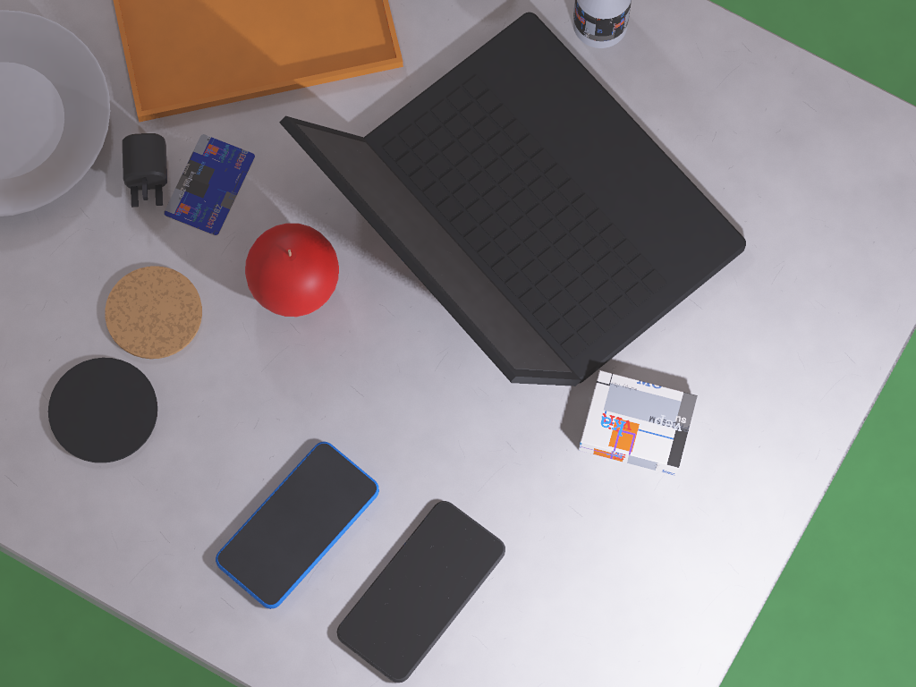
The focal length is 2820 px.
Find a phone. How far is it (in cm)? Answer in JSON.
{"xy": [420, 591], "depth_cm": 242.8}
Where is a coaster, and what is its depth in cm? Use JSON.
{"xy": [153, 312], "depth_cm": 251.3}
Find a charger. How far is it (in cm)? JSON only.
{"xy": [144, 165], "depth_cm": 252.0}
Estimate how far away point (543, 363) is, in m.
2.417
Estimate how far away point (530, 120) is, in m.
2.565
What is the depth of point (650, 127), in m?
2.576
